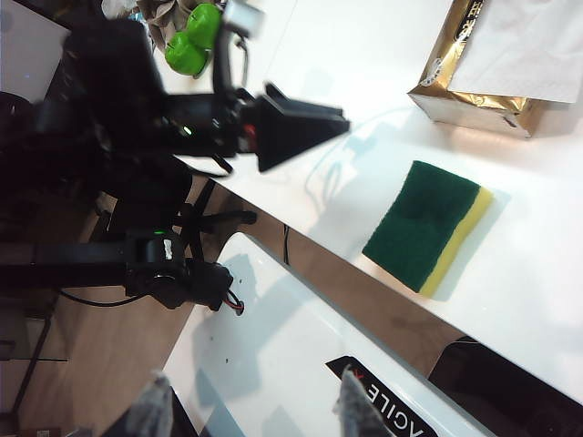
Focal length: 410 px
jaw tips to the sponge forward along the gripper's axis ... 9.7 inches
claw tip to the tissue pack distance ... 11.7 inches
the sponge side-to-side offset from the fingertips ... right 4.9 inches
